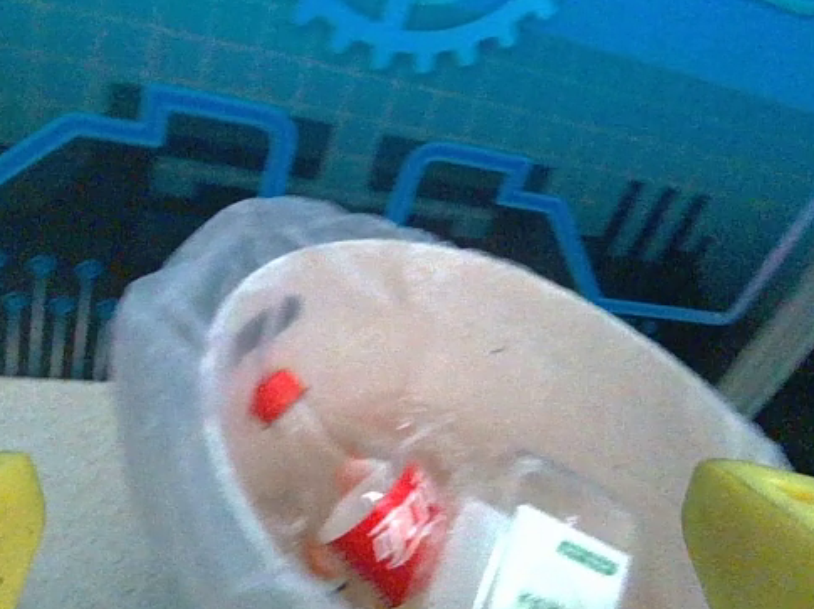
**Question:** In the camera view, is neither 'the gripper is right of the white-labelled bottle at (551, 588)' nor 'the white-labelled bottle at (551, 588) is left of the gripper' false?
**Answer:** no

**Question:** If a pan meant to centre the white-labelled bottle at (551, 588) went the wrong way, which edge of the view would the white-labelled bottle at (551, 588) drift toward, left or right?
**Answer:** right

